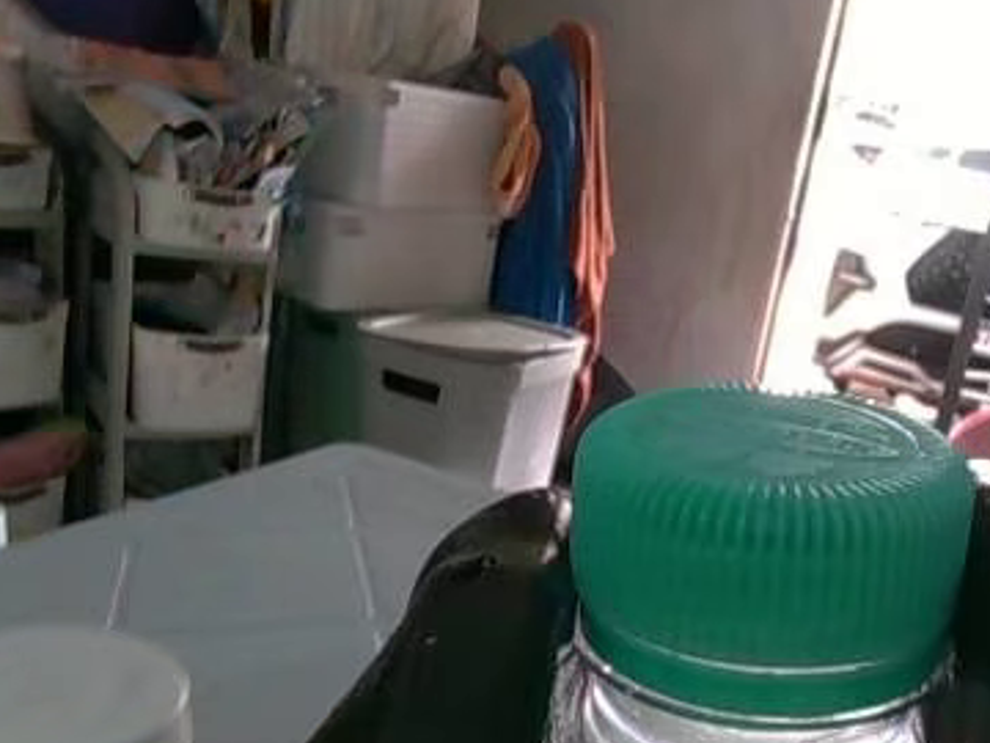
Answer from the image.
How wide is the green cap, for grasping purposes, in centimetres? It's about 2.8 centimetres across.
